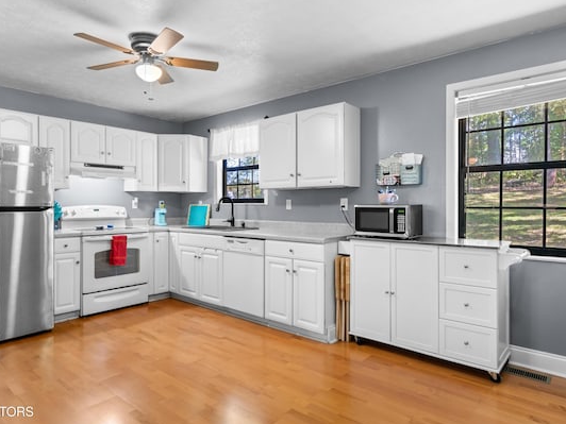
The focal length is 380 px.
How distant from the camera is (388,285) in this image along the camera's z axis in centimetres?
314

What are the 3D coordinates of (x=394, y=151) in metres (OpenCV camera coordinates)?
(1.04, -0.57, 3.60)

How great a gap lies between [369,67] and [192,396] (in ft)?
10.2

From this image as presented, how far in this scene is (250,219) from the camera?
4903 millimetres

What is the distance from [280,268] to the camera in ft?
12.0

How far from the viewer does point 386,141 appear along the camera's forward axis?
12.0 ft

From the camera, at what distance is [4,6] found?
2435 mm

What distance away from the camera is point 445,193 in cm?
329

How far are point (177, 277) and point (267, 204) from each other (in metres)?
1.45

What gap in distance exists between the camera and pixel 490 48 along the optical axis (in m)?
3.06

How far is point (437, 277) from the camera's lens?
2.88 metres

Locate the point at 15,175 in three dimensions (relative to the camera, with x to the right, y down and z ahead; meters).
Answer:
(-2.40, -0.33, 3.40)

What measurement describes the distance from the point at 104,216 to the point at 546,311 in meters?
4.68

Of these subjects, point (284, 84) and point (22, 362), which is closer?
point (22, 362)

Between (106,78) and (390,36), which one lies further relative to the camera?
(106,78)

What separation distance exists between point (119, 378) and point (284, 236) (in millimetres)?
1757

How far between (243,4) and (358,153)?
71.7 inches

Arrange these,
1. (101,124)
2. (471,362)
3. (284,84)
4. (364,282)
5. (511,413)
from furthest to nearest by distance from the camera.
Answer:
(101,124)
(284,84)
(364,282)
(471,362)
(511,413)

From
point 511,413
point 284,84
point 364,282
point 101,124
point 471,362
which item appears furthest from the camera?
point 101,124

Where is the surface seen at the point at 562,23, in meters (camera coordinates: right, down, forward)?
(1.98, -1.34, 2.72)

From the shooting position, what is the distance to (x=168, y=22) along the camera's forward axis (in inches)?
106

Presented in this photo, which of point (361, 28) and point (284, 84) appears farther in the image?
point (284, 84)

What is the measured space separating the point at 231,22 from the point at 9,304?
10.1ft
